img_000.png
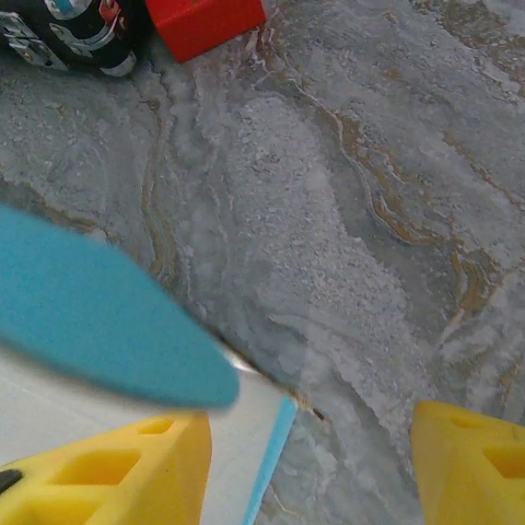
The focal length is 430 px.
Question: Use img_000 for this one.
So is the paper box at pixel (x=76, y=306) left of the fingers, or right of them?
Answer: Left

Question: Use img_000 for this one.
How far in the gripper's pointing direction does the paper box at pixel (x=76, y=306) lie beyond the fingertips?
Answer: Around 12.1 centimetres

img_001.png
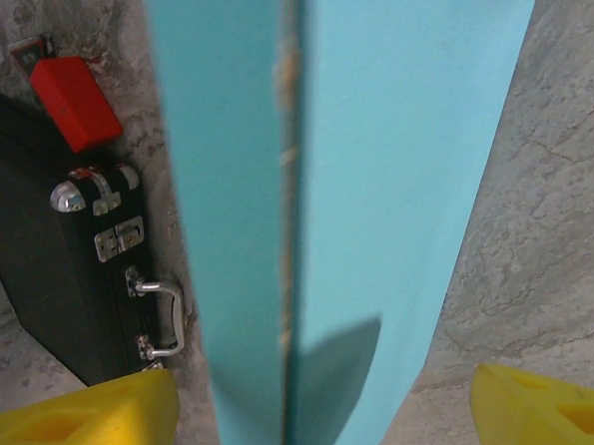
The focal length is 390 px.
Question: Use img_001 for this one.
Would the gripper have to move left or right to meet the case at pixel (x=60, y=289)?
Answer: Left

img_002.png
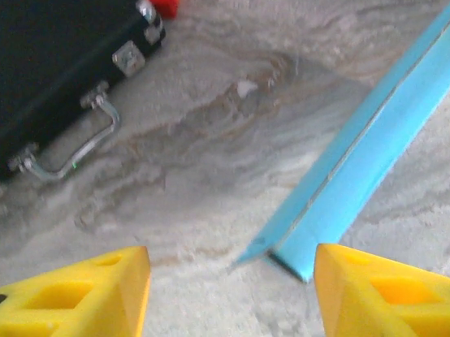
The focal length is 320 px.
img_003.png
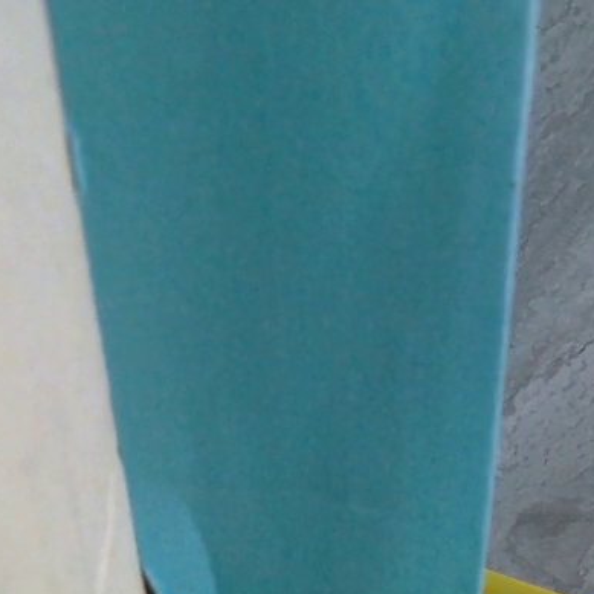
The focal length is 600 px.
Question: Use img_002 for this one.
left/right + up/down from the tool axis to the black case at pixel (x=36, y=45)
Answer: Left 18.8 centimetres / up 2.5 centimetres

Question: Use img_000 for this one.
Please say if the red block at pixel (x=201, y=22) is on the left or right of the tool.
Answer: Left

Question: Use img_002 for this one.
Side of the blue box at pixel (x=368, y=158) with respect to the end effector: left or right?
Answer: Right

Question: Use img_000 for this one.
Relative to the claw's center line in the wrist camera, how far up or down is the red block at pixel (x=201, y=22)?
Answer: Up 9.3 centimetres

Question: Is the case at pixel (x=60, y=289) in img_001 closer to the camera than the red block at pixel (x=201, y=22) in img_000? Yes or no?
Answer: No

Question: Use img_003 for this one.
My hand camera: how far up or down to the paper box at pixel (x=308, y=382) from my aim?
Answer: Up 4.8 centimetres

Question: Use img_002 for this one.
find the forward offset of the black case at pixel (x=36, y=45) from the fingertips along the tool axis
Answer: Around 24.5 centimetres

